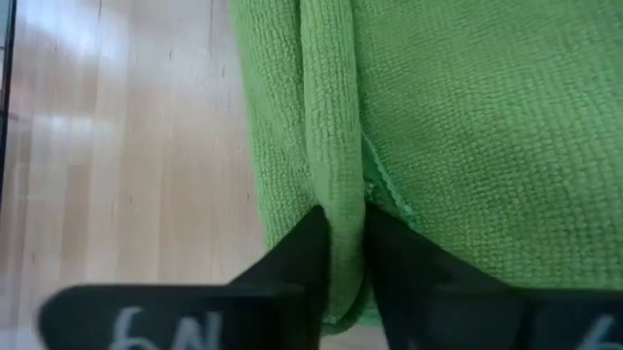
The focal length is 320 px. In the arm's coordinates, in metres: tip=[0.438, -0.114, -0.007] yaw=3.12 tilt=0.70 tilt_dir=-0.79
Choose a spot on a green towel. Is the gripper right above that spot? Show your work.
Green towel: pixel (336, 185)
Where the gripper would land: (341, 229)
Gap right in the image ≈ 0.003 m
Gap up in the image ≈ 0.014 m
Image right, in the arm's axes = (cos(yaw), sin(yaw)) = (cos(3.12), sin(3.12)) = (-1.000, 0.022)
Image up, in the arm's axes = (-sin(yaw), cos(yaw)) = (-0.022, -1.000)
Move = gap right × image right + gap up × image up = 0.003 × (-1.000, 0.022) + 0.014 × (-0.022, -1.000) = (-0.003, -0.014) m
Target = tip + move = (0.438, -0.114) + (-0.003, -0.014) = (0.435, -0.128) m
Distance to move = √((-0.003)² + (-0.014)²) = 0.014 m
Lined up (within 0.02 m)? 0.014 < 0.02, so yes
